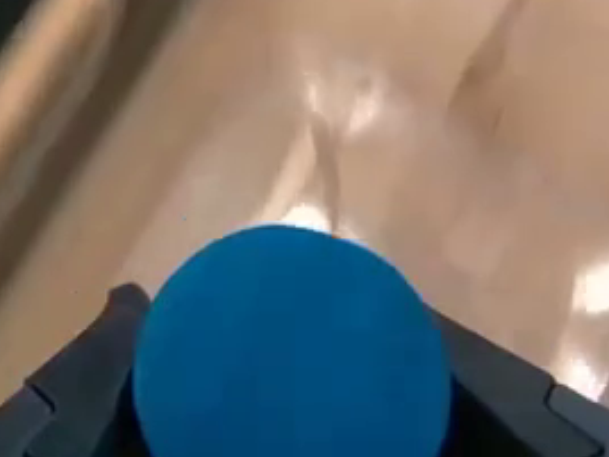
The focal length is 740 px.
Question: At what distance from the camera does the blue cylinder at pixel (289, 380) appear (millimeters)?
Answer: 71 mm

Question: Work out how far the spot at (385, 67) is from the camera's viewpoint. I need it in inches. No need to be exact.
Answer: 10 in

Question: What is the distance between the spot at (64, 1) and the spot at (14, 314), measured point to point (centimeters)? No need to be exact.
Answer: 11 cm

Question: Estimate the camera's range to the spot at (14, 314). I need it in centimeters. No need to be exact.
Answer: 24 cm

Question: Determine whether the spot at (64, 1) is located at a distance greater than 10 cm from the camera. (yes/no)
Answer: yes

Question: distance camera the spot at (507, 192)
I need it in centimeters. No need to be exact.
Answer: 24 cm

